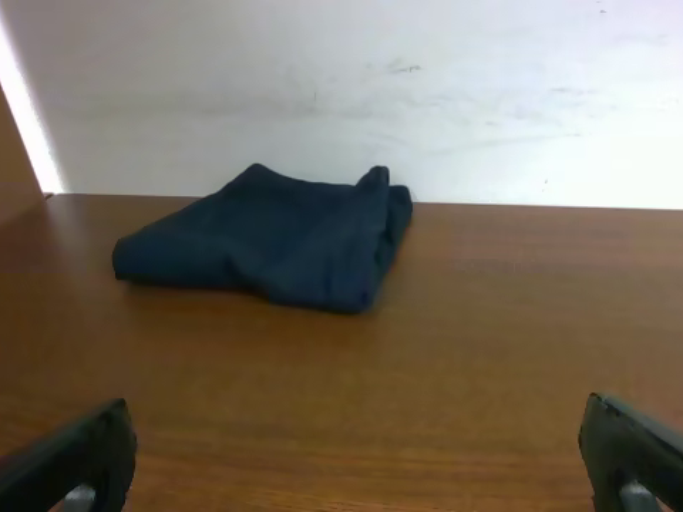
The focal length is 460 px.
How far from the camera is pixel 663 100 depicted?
1.678 ft

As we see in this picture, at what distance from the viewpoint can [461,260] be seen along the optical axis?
48.9 centimetres

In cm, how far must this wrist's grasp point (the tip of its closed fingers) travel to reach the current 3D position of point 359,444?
21.6

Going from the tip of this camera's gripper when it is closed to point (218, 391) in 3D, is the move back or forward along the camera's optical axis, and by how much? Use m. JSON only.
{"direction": "forward", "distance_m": 0.245}

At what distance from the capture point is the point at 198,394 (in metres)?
0.340

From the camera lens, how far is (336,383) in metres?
0.342

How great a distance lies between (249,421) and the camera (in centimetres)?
31.4

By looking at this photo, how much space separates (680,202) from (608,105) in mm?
165

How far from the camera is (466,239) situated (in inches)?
20.86

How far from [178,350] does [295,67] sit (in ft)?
1.210

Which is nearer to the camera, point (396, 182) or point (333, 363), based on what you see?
point (333, 363)

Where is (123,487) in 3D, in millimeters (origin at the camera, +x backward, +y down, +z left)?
(-93, 46, 43)

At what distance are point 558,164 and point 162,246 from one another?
1.554 feet

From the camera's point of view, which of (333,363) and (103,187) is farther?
(103,187)

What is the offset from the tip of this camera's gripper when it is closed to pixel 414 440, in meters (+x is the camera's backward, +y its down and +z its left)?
(-0.198, 0.084, -0.044)

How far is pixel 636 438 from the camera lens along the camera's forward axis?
7.4cm

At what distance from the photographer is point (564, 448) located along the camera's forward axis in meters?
0.280

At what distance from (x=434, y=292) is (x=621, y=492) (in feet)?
1.186

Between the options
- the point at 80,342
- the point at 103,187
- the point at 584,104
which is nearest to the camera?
the point at 80,342

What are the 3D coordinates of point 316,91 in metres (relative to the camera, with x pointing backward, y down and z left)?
(-0.580, -0.206, 0.030)

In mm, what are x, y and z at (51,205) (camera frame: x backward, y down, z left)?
(-689, -74, 422)

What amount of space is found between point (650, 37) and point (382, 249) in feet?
1.233

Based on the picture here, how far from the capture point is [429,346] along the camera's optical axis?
372 mm

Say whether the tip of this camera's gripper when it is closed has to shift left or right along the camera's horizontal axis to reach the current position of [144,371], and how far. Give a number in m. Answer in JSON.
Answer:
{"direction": "left", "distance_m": 0.156}

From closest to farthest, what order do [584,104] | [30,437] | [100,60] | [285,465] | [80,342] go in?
[285,465]
[30,437]
[80,342]
[584,104]
[100,60]

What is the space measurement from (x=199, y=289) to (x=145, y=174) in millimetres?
305

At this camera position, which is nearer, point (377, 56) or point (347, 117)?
point (377, 56)
